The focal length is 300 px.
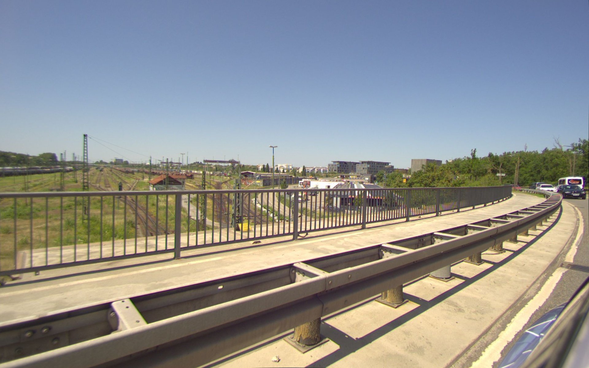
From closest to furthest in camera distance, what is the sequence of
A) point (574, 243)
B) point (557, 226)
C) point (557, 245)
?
point (557, 245) → point (574, 243) → point (557, 226)

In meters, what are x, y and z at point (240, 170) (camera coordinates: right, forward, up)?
(-10.21, 62.58, 1.96)

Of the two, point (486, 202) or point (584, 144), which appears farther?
point (584, 144)

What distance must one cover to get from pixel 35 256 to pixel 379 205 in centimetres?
3654

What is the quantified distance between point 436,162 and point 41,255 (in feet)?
261

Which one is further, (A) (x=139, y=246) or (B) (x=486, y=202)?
(A) (x=139, y=246)

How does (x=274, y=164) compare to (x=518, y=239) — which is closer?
(x=518, y=239)

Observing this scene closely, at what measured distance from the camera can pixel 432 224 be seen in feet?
28.3

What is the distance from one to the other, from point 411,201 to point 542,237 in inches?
125

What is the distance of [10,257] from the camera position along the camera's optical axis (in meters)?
31.9

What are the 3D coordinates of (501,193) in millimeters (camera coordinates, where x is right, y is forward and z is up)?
(13335, 19233, -817)

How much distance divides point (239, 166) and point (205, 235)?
2333 centimetres

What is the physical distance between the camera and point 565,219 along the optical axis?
11.3 m

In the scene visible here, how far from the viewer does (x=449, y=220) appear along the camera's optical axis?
9452mm

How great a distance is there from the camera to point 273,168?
3702cm

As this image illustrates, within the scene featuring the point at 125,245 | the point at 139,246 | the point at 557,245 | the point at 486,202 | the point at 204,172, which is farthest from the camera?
the point at 204,172

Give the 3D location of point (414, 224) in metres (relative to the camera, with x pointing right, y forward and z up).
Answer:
(3.50, 8.58, -1.18)

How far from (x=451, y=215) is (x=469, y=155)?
263 ft

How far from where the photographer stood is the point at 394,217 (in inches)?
382

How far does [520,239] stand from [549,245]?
524 mm

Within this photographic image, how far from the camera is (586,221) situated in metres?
11.5

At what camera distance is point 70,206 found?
6722cm

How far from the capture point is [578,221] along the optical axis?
11059 mm
